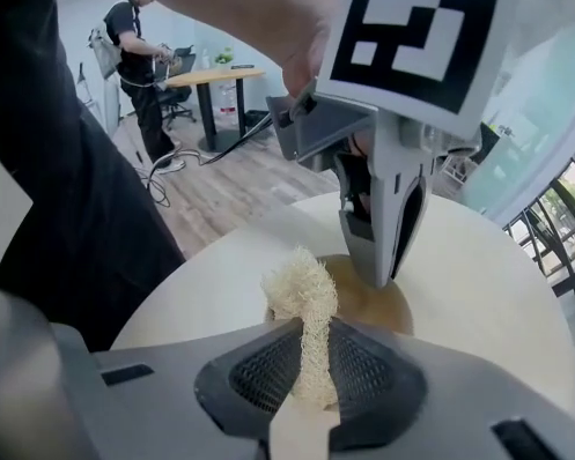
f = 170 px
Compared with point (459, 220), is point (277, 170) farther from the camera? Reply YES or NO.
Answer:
YES
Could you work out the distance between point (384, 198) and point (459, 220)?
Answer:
0.341 m or so.
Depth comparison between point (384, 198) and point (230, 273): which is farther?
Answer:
Point (230, 273) is more distant.
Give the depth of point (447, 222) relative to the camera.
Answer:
I'd estimate 0.242 m.
